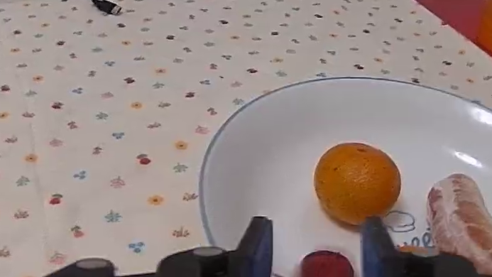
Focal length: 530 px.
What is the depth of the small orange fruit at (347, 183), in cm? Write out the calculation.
Physical span ≈ 4.0 cm
Endpoints: (317, 196), (395, 165)
Span in pixels = √((395 - 317)² + (196 - 165)²) = 84 px
Depth = focal length × physical span / span in pixels = 530 × 4.0 / 84 = 25.2 cm
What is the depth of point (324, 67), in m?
0.412
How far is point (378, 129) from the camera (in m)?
0.314
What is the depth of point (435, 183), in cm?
29.8
